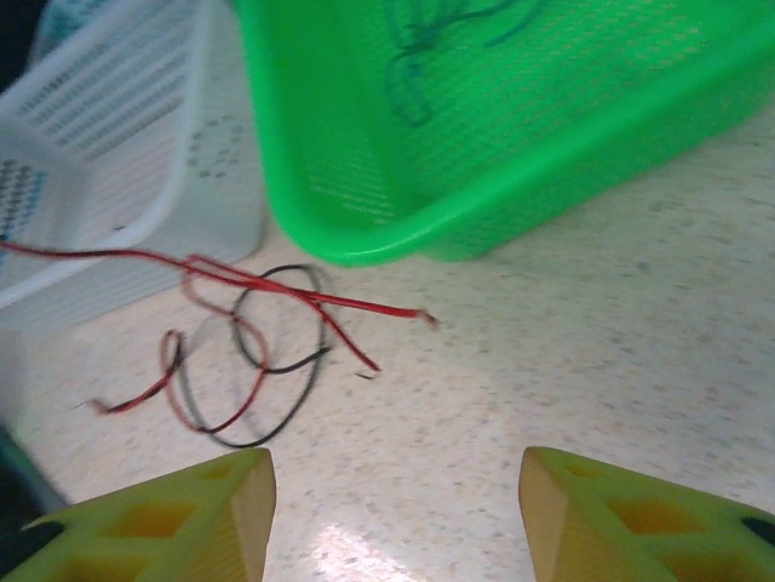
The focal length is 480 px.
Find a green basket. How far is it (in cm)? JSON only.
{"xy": [552, 114], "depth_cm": 27.1}
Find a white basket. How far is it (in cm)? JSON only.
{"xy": [127, 136], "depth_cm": 50.2}
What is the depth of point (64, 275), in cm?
29.1
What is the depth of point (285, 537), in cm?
27.4
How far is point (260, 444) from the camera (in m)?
0.304
